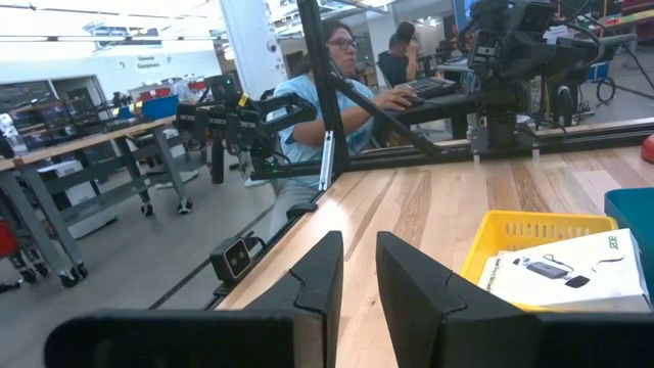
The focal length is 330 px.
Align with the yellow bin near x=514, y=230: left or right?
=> right
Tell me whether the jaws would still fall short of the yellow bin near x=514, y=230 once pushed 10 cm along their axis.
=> yep
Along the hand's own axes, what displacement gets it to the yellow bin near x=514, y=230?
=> 18.9 cm to the right, 11.2 cm down and 22.1 cm forward
